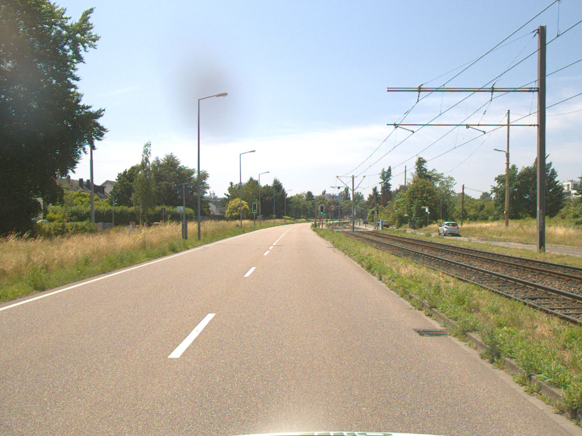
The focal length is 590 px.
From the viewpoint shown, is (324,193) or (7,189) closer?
(7,189)

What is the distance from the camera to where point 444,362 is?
21.2ft

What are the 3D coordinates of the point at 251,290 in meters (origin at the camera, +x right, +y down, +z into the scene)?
(-0.83, 1.49, 12.58)

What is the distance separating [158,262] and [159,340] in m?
13.5

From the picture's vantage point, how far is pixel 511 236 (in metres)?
50.2

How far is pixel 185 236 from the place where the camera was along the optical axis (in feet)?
102

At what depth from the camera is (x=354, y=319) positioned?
9.11 m

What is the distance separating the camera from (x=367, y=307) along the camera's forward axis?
10.4m

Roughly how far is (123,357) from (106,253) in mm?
14878

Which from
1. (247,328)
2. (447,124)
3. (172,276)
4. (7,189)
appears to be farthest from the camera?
(7,189)

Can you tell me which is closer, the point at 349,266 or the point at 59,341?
the point at 59,341

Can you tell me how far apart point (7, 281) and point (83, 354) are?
26.5 feet

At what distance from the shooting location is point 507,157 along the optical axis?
54795 mm

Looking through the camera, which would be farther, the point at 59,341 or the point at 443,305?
the point at 443,305

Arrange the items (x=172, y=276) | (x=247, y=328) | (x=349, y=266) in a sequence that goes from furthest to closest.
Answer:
(x=349, y=266) > (x=172, y=276) > (x=247, y=328)

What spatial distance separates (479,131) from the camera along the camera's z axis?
27.2m

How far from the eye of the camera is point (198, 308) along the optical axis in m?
10.1

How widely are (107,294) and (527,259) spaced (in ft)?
62.7

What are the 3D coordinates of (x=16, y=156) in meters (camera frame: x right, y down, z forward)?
(-14.80, -3.19, 32.32)

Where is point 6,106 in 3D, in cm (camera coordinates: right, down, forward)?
(-1486, -555, 3132)

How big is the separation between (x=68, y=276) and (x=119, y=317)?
704cm

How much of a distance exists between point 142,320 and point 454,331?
183 inches

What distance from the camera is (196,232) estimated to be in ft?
127
